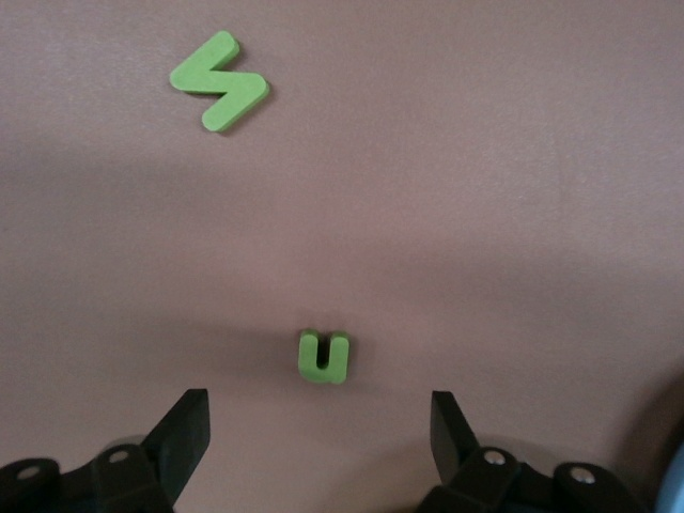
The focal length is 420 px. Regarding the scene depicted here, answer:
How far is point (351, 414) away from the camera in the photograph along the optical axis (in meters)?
0.210

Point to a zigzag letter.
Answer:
(219, 80)

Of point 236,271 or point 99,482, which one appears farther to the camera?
point 236,271

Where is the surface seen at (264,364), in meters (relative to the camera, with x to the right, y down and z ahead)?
(-0.040, 0.051, 0.204)

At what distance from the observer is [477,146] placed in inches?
7.26

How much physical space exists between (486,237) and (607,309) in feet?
0.235

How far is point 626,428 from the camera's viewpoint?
0.214m

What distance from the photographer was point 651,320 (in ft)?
0.663

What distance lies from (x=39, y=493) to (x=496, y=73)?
20.9 centimetres

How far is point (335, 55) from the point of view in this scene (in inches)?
6.93

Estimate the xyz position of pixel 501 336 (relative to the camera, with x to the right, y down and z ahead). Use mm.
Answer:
(77, 37, 203)

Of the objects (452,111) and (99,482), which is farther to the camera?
(452,111)

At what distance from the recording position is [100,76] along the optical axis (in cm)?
17.6

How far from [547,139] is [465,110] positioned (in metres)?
0.040

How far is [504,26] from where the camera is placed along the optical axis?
17.5 cm

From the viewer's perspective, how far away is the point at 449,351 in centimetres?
20.4
